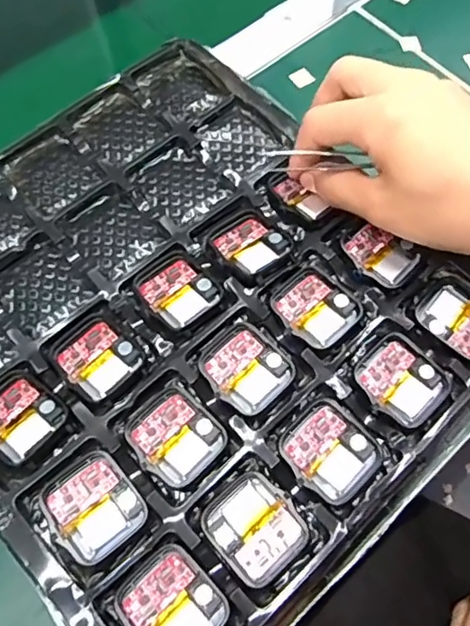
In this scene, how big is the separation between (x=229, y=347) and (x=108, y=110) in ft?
0.601

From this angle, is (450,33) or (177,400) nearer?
(177,400)

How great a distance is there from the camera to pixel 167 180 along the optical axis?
1.104 feet

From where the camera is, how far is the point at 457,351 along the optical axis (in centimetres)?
27.5

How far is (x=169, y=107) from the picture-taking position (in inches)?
13.84

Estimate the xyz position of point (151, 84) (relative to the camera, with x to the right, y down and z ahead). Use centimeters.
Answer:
(-5.4, -14.9, 36.4)

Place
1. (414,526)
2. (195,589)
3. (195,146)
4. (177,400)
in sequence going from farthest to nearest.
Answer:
(414,526), (195,146), (177,400), (195,589)

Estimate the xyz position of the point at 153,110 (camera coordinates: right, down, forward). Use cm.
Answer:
(-5.2, -12.9, 35.5)

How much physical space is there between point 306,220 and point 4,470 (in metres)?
0.200

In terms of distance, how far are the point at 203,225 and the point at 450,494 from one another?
0.858 metres

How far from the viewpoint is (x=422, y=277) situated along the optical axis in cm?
29.4

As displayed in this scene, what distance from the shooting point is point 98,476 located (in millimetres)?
258

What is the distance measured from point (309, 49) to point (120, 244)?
25.6 centimetres

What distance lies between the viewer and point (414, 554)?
406 millimetres

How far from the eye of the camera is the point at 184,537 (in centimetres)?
24.5

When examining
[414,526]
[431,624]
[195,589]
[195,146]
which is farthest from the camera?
[414,526]

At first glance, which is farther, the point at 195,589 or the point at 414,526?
the point at 414,526

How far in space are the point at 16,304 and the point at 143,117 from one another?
143mm

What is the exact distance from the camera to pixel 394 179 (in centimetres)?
25.9

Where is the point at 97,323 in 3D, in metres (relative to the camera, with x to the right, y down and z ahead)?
(-0.072, 0.005, 0.294)

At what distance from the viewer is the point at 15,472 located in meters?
0.260

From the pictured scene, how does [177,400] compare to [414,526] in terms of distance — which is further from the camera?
[414,526]

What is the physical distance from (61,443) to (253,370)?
99mm
